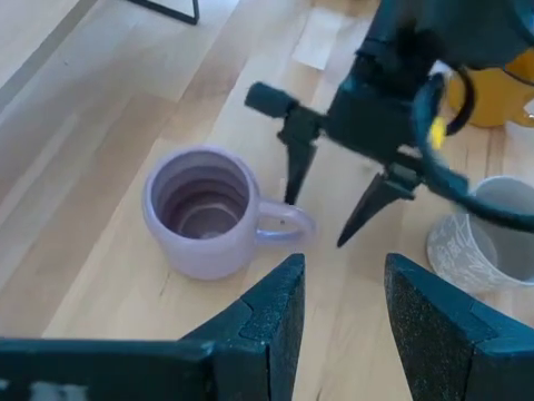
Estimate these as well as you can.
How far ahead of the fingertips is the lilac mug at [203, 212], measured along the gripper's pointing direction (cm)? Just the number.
21.3
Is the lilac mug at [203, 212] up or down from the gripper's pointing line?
down
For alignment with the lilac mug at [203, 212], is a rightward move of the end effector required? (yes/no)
no
